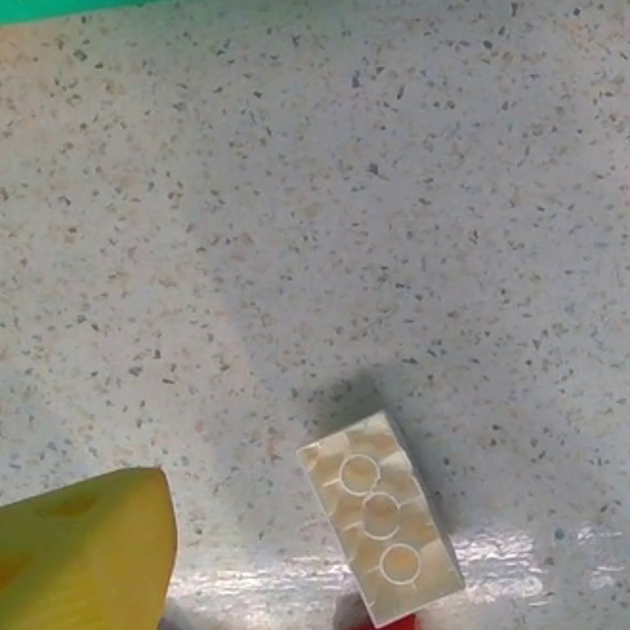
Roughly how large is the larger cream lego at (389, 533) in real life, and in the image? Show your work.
Real size ≈ 6.3 cm
Opposite edges: (343, 430), (422, 606)
Size in the image = sqrt((422 - 343)^2 + (606 - 430)^2) = 193 px
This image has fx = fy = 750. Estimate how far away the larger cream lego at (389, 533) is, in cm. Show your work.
Depth = focal length * real size / size in the image = 750 * 6.3 / 193 = 24.5 cm
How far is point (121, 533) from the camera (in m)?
0.078
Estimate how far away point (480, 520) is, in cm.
26.3
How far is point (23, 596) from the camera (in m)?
0.062
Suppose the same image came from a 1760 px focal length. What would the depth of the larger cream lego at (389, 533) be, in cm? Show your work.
Depth = focal length * real size / size in the image = 1760 * 6.3 / 193 = 57.5 cm
